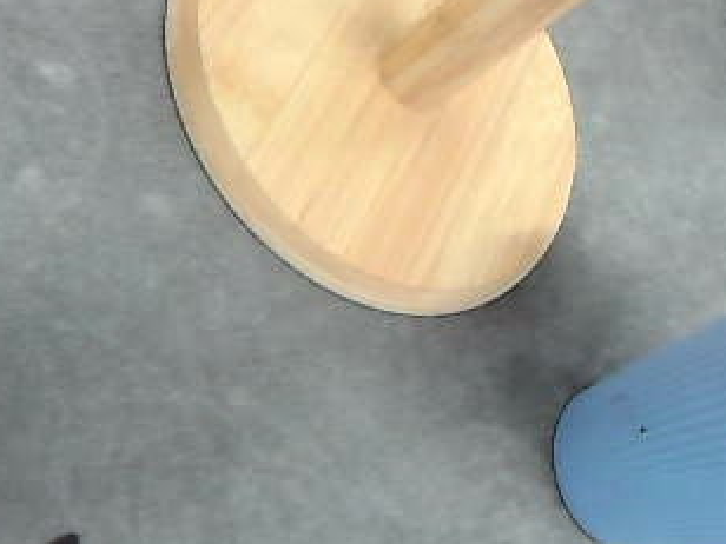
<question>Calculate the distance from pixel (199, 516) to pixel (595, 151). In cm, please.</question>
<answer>21.3 centimeters or so.</answer>
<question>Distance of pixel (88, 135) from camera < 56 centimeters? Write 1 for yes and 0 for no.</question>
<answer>1</answer>
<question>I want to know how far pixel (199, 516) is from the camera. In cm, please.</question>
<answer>Estimated at 28.5 centimeters.</answer>
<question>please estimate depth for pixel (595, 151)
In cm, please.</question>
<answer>Close to 41.0 centimeters.</answer>
